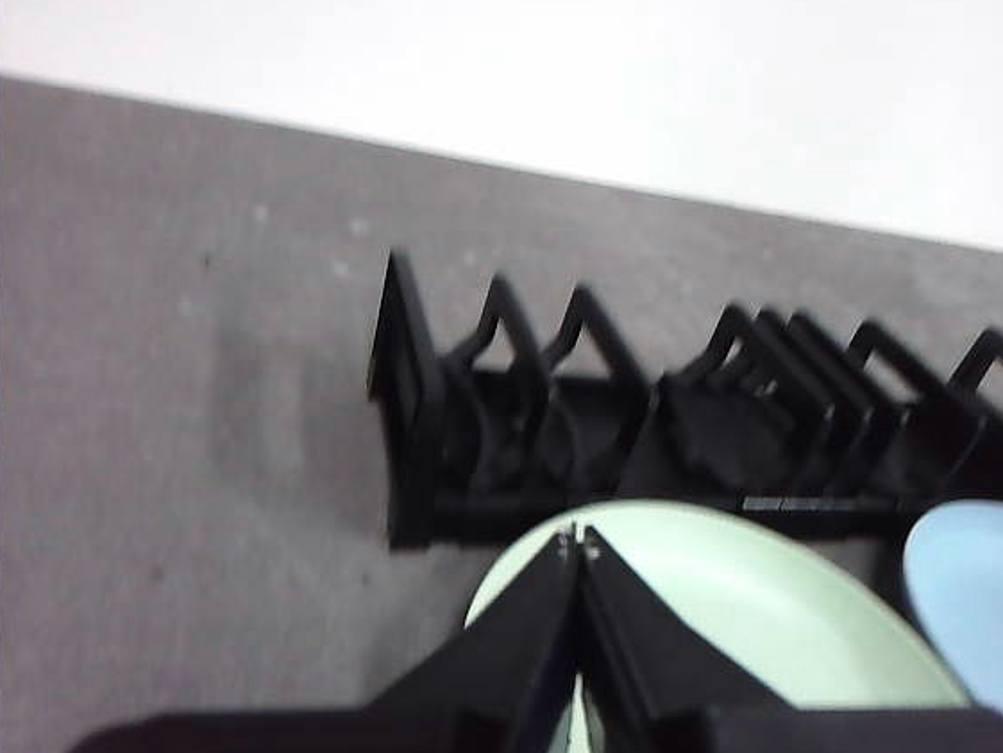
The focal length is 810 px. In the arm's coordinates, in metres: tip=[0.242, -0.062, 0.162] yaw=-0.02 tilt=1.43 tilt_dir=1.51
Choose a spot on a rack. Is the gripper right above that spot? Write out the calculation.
Rack: pixel (742, 424)
Going straight down, the gripper lands: below the picture
Offset right in the picture ≈ 0.127 m
Offset up in the picture ≈ 0.278 m
Picture right, in the arm's axes = (cos(yaw), sin(yaw)) = (cos(-0.02), sin(-0.02)) = (1.000, -0.020)
Picture up, in the arm's axes = (-sin(yaw), cos(yaw)) = (0.020, 1.000)
Move = offset right × picture right + offset up × picture up = 0.127 × (1.000, -0.020) + 0.278 × (0.020, 1.000) = (0.133, 0.275) m
Target = tip + move = (0.242, -0.062) + (0.133, 0.275) = (0.375, 0.213) m
Length of the move = √(0.133² + 0.275²) = 0.305 m
Lined up (within 0.02 m)? 0.305 ≥ 0.02, so no
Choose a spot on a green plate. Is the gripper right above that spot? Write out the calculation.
Green plate: pixel (760, 612)
Going straight down, the gripper lands: below the picture
Offset right in the picture ≈ 0.125 m
Offset up in the picture ≈ 0.166 m
Picture right, in the arm's axes = (cos(yaw), sin(yaw)) = (cos(-0.02), sin(-0.02)) = (1.000, -0.020)
Picture up, in the arm's axes = (-sin(yaw), cos(yaw)) = (0.020, 1.000)
Move = offset right × picture right + offset up × picture up = 0.125 × (1.000, -0.020) + 0.166 × (0.020, 1.000) = (0.128, 0.164) m
Target = tip + move = (0.242, -0.062) + (0.128, 0.164) = (0.370, 0.102) m
Length of the move = √(0.128² + 0.164²) = 0.208 m
Lined up (within 0.02 m)? 0.208 ≥ 0.02, so no
